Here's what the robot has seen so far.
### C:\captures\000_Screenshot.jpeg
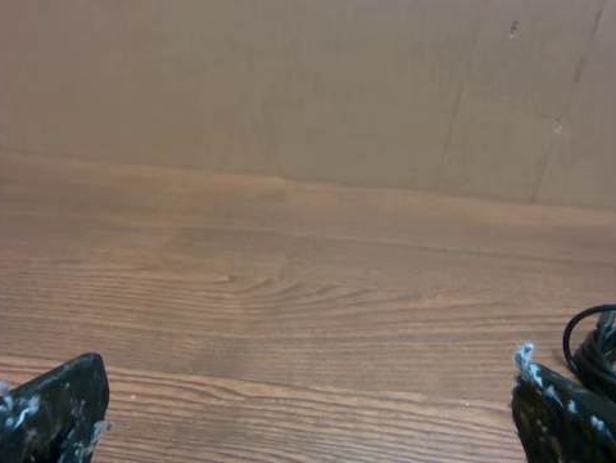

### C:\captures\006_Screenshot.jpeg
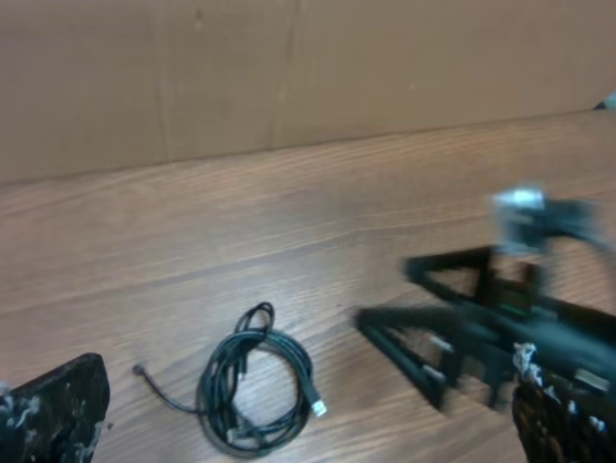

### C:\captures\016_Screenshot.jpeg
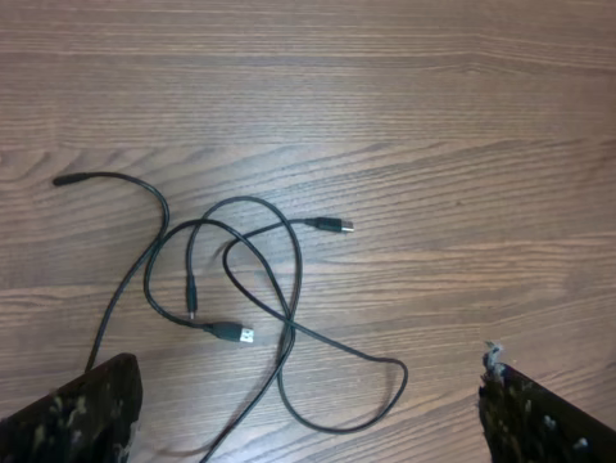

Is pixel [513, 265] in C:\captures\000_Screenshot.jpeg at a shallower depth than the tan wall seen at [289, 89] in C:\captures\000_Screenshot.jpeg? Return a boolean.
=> true
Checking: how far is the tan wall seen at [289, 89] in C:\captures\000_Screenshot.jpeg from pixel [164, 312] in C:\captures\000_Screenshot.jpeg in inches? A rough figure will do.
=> 14 inches
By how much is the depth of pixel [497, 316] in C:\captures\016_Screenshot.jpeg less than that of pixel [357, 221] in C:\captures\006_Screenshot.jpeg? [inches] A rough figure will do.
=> 5 inches
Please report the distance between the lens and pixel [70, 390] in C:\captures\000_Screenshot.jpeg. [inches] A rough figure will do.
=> 3 inches
